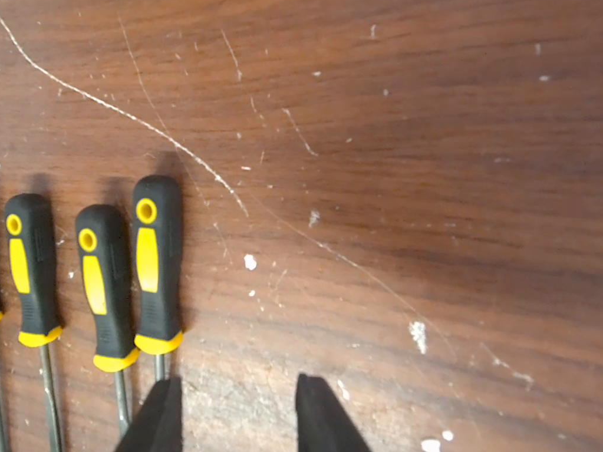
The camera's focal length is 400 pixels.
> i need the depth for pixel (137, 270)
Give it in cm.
14.2 cm.
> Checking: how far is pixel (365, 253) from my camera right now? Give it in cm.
13.9 cm.
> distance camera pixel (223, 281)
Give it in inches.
5.9 in.
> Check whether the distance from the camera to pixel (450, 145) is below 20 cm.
Yes.
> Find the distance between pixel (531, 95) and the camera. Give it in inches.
4.9 in.
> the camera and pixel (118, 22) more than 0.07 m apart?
Yes.
